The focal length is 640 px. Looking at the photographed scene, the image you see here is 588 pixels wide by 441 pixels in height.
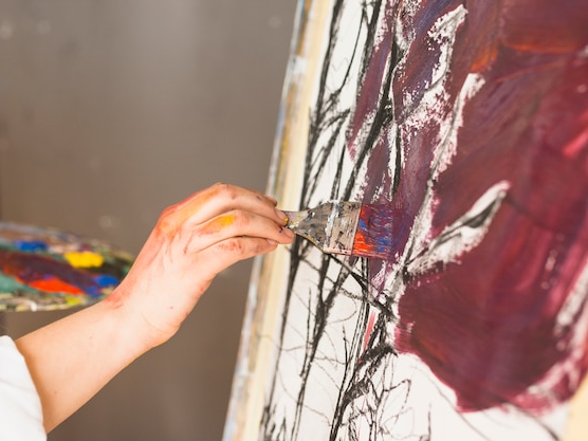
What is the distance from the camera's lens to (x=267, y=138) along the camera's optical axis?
5.45 feet

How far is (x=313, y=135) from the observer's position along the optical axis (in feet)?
2.74

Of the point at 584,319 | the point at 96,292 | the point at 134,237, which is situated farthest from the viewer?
the point at 134,237

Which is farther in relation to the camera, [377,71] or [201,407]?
[201,407]

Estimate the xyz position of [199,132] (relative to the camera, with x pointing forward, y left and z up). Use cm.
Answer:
(173, 26, 24)

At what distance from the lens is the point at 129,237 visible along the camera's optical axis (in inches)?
74.4

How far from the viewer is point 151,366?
1872mm

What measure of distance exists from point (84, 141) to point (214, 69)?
1.63ft

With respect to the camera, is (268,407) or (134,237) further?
(134,237)

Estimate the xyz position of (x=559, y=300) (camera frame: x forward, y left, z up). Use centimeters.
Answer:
(36, -15, -5)

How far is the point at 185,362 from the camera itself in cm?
185

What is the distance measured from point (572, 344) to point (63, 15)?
5.90ft

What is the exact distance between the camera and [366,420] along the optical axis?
0.57 metres

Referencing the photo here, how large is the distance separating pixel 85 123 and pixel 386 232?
1.51 m

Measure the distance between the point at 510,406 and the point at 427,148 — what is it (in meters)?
0.22

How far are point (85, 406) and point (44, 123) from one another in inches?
34.3

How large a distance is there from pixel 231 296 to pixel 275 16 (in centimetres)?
75

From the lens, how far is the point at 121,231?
1903mm

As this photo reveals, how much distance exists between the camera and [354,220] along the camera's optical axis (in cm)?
60

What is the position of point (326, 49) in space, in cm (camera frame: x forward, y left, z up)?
(83, -4, 22)

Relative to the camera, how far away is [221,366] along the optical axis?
1.81 m

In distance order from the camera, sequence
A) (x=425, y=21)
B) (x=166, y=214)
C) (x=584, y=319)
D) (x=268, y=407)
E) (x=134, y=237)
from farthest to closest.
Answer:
(x=134, y=237), (x=268, y=407), (x=166, y=214), (x=425, y=21), (x=584, y=319)

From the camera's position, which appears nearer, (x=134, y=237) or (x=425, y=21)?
(x=425, y=21)
